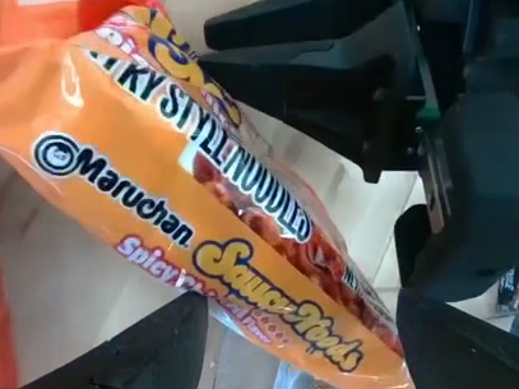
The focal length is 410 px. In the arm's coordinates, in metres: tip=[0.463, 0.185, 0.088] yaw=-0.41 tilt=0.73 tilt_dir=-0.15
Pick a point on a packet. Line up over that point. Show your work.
Packet: at (236, 242)
Spot straight below the gripper: (294, 302)
Error right in the picture ≈ -0.015 m
Error up in the picture ≈ 0.017 m
Picture right, in the arm's axes = (cos(yaw), sin(yaw)) = (cos(-0.41), sin(-0.41)) = (0.917, -0.399)
Picture up, in the arm's axes = (-sin(yaw), cos(yaw)) = (0.399, 0.917)
Move = error right * picture right + error up * picture up = -0.015 * (0.917, -0.399) + 0.017 * (0.399, 0.917) = (-0.007, 0.022) m
Goal = tip + move = (0.463, 0.185) + (-0.007, 0.022) = (0.456, 0.207) m
Distance to move = sqrt((-0.007)^2 + 0.022^2) = 0.023 m
Lined up to begin with (within 0.02 m)? 0.023 >= 0.02, so no
